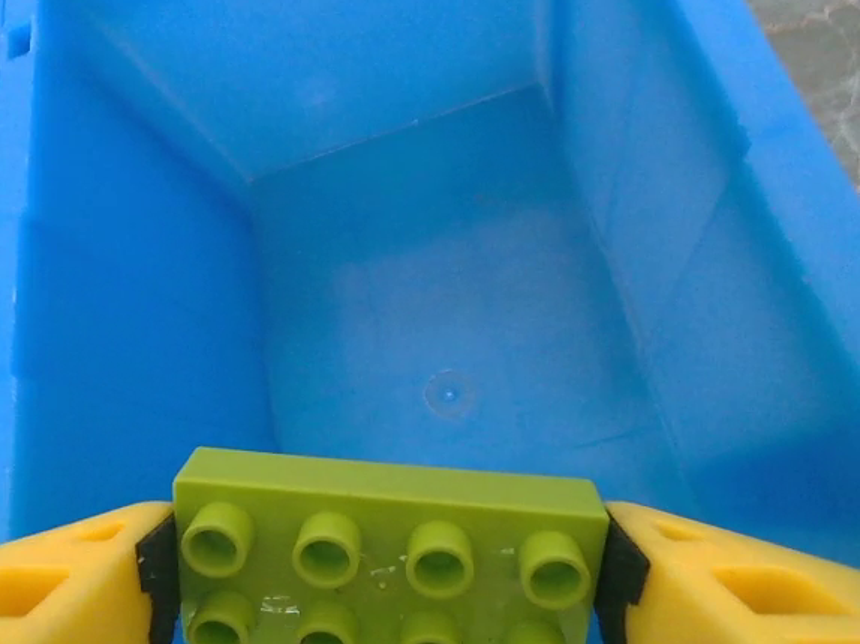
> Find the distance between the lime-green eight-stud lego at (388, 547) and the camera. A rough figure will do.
3 inches
